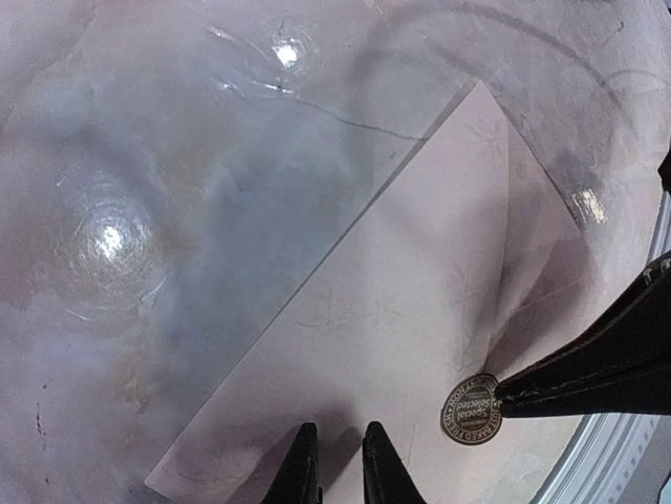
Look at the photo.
### Looking at the gripper, is the small brown sticker off to its left or its right?
Right

### How much further along its pointing direction must the tool tip go to reach the level of the small brown sticker? Use cm.
About 1.7 cm

